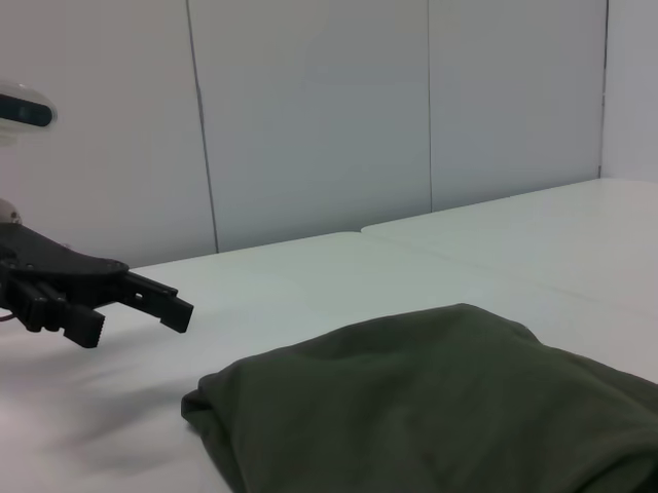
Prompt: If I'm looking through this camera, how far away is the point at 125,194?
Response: 882mm

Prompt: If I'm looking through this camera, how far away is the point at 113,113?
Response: 852mm

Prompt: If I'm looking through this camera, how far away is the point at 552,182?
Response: 1237mm

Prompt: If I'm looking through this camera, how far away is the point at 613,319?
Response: 551mm

